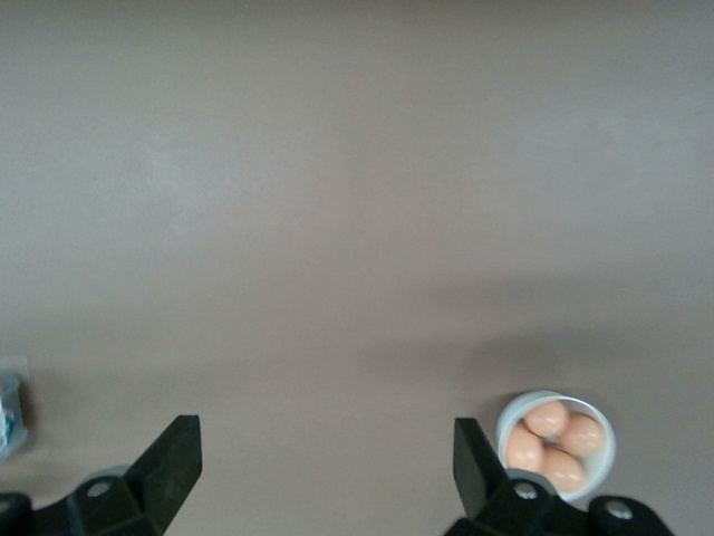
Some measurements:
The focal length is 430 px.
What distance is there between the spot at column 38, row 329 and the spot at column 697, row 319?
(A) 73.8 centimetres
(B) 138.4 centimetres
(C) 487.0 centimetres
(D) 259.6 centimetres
A
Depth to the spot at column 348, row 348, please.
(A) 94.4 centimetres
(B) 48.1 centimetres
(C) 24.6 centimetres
B
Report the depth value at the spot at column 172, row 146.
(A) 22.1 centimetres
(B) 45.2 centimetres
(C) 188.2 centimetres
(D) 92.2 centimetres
B
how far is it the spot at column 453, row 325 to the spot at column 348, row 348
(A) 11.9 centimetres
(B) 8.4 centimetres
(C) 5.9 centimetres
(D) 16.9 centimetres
A
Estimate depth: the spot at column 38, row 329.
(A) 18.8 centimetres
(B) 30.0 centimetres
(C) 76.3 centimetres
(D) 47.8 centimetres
D
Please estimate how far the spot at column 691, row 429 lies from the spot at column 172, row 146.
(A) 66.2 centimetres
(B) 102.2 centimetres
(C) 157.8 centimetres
A
